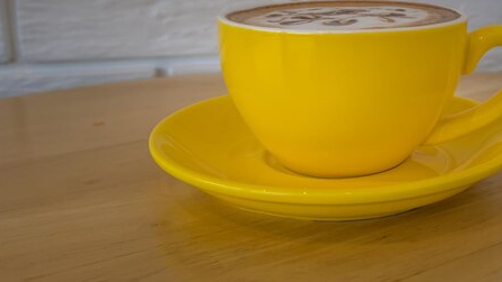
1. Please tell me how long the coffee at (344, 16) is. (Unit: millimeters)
102 millimeters.
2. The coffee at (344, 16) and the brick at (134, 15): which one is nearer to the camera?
It looks like the coffee is nearer.
